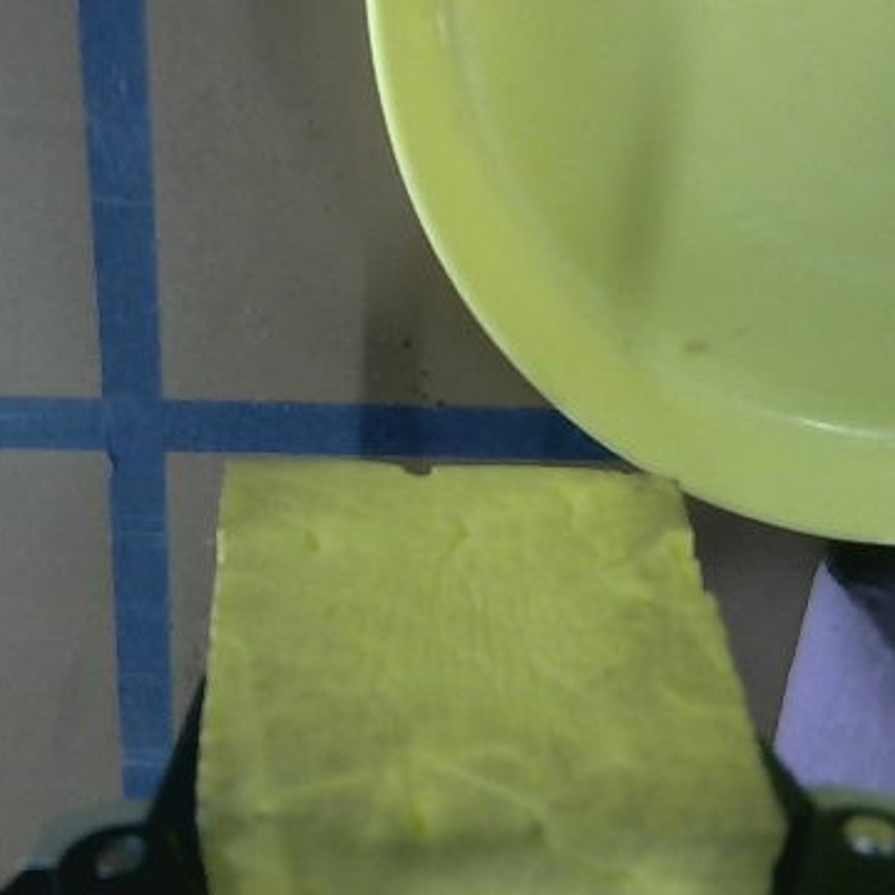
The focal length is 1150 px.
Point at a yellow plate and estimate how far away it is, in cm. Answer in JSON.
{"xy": [761, 1], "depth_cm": 16.7}
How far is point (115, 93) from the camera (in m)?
0.17
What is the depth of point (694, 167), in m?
0.18
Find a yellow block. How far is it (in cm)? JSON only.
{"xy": [473, 694], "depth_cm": 12.6}
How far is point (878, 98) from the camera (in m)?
0.17
